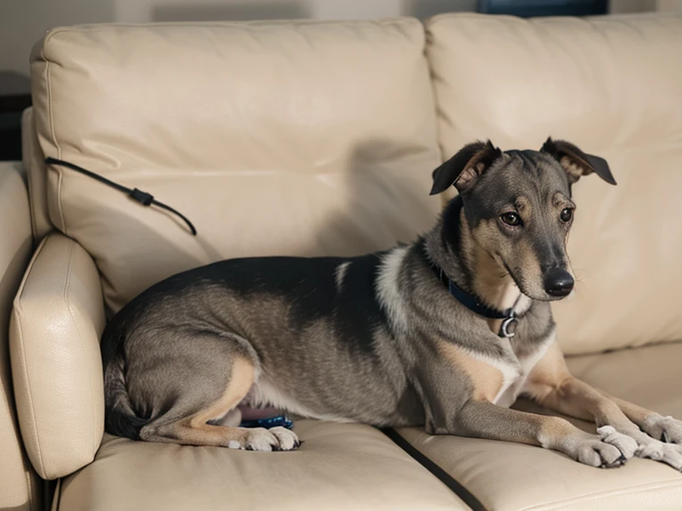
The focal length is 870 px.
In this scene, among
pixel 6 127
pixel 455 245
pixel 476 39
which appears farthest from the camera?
pixel 6 127

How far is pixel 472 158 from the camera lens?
1991mm

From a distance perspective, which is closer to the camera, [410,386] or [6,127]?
[410,386]

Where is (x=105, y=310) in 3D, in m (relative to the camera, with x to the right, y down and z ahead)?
(-0.63, 0.15, 2.36)

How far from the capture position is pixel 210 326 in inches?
84.6

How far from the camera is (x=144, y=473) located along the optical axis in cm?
178

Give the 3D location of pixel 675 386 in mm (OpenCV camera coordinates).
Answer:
(876, 343, 2261)

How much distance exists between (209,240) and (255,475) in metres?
0.79

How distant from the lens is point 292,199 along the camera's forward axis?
242cm

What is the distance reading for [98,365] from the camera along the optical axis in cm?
189

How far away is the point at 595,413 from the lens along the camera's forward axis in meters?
2.02

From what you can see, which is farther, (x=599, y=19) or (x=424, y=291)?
(x=599, y=19)

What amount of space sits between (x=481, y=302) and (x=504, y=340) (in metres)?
0.11

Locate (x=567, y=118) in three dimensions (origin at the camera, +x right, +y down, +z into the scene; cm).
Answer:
(66, -40, 251)

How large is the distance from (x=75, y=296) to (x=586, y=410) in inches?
47.3

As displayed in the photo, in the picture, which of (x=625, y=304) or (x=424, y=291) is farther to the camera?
(x=625, y=304)

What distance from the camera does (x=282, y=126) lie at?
93.8 inches

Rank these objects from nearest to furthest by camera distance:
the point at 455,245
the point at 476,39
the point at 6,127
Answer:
the point at 455,245 → the point at 476,39 → the point at 6,127

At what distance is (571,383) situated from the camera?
85.2 inches

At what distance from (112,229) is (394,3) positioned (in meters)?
1.82

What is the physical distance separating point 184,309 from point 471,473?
0.79 metres

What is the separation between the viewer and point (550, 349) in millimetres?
2202

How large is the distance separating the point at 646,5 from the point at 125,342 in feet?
8.72
